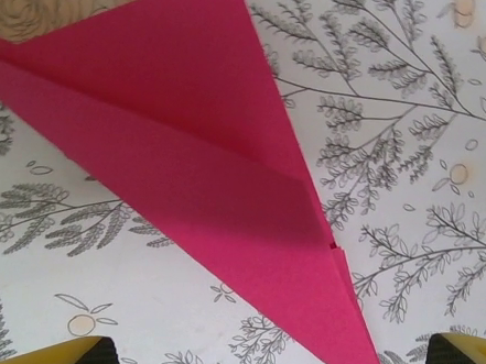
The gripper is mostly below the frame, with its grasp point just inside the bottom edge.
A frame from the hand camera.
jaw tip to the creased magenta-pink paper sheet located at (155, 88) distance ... 4 inches
